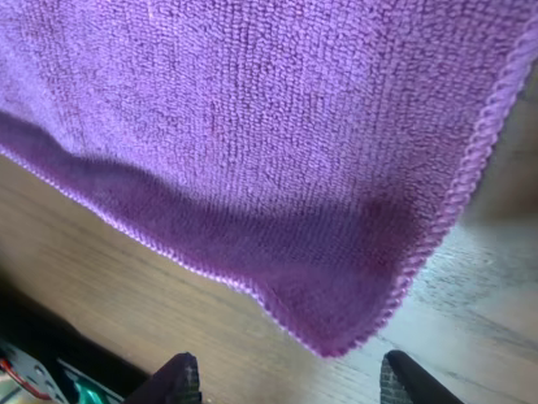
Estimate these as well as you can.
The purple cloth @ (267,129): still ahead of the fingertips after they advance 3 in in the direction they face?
No.
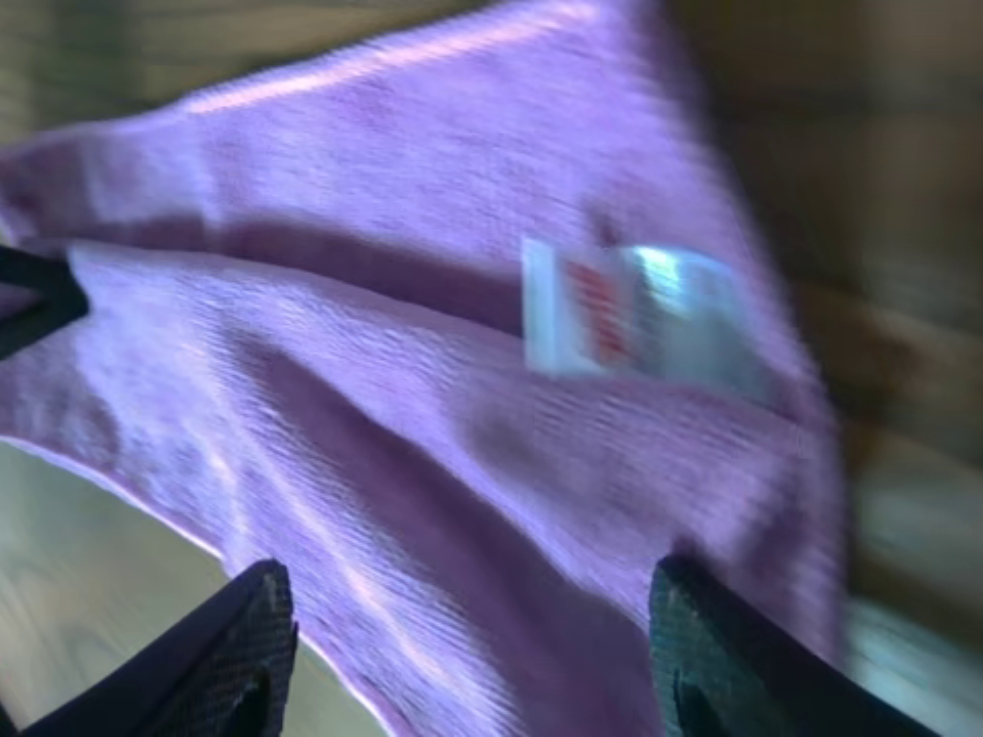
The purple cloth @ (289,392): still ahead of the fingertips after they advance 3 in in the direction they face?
No.
